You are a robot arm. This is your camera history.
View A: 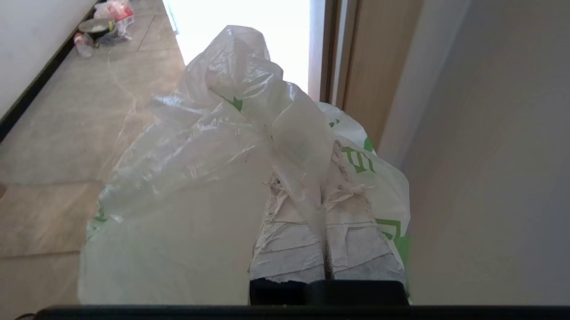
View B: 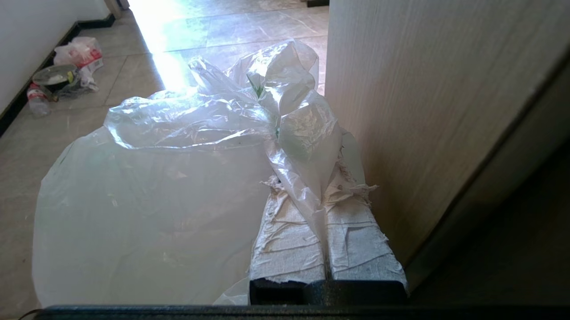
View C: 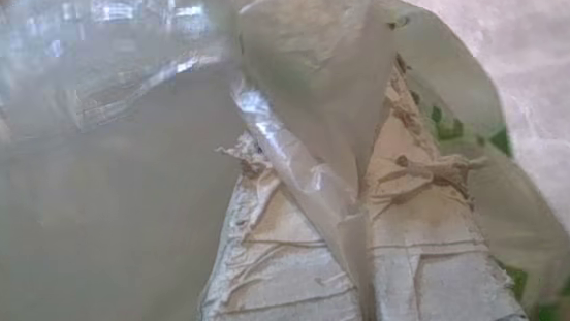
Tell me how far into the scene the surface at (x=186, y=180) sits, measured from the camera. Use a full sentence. As far as I can tell, the surface at (x=186, y=180) is 88.0 centimetres from the camera.
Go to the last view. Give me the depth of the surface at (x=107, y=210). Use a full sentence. In camera coordinates, the surface at (x=107, y=210) has a depth of 86.7 centimetres.
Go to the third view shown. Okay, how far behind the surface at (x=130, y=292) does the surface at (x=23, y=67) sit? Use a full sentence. The range offset of the surface at (x=23, y=67) beyond the surface at (x=130, y=292) is 20.3 centimetres.
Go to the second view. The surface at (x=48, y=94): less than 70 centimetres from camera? no
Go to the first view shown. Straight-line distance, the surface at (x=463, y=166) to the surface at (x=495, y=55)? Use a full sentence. In the real scene, the surface at (x=463, y=166) and the surface at (x=495, y=55) are separated by 13.9 centimetres, point to point.
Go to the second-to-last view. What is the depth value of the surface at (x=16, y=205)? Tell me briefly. The depth of the surface at (x=16, y=205) is 91.7 centimetres.
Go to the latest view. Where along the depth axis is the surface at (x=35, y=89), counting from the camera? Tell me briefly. The depth at the surface at (x=35, y=89) is 98.0 centimetres.
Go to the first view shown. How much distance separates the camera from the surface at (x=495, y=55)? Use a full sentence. The image puts the surface at (x=495, y=55) at a depth of 30.0 centimetres.
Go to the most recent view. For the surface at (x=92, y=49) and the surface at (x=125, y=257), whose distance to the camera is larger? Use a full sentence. Between the surface at (x=92, y=49) and the surface at (x=125, y=257), the more distant from the lens is the surface at (x=92, y=49).
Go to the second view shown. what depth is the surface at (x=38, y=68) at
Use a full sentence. Measured from the camera, the surface at (x=38, y=68) is 136.6 centimetres away.
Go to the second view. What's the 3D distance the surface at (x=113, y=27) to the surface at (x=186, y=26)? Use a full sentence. The real-world distance between the surface at (x=113, y=27) and the surface at (x=186, y=26) is approximately 45.8 centimetres.
